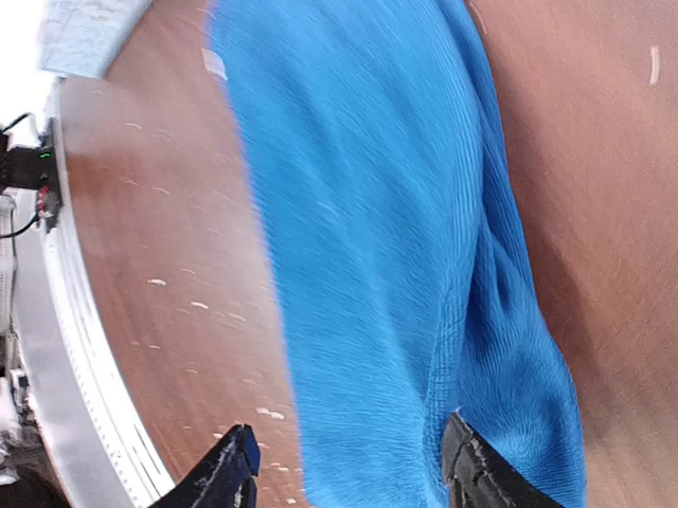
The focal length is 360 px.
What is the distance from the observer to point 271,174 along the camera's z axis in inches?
7.12

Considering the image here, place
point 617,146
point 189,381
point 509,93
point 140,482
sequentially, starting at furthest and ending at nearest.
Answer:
point 140,482 → point 189,381 → point 509,93 → point 617,146

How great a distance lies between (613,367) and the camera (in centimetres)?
10.5

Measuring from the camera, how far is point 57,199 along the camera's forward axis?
35.6 centimetres

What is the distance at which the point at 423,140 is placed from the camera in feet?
0.450

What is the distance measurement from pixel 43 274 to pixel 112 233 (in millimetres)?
270

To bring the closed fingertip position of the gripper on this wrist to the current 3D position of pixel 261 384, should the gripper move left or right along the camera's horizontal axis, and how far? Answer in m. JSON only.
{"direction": "left", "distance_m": 0.048}

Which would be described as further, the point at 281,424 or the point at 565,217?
the point at 281,424

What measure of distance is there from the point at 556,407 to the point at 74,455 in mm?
623

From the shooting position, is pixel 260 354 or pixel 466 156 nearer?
pixel 466 156

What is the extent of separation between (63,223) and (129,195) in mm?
198

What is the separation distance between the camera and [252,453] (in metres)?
0.091

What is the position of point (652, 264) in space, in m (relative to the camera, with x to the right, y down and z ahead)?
(0.114, 0.005, 0.099)

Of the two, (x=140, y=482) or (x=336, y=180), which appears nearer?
(x=336, y=180)

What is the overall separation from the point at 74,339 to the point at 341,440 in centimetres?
36.3

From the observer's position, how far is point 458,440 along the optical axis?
83 millimetres

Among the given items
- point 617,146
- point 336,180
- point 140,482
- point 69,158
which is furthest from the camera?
point 69,158

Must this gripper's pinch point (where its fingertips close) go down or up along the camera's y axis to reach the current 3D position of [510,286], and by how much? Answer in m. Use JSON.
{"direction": "up", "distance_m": 0.042}

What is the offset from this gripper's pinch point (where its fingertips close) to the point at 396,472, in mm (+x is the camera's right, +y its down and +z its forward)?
(22, 43, 46)

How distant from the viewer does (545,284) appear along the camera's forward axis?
0.121m

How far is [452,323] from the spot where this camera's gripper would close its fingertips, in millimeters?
55

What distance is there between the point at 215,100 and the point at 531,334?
219 millimetres

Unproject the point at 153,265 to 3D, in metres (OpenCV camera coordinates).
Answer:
(-0.141, 0.010, 0.239)

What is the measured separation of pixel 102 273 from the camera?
0.288m

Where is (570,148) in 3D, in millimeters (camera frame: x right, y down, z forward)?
(87, -40, 115)

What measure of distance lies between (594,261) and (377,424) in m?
0.112

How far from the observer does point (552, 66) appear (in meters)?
0.116
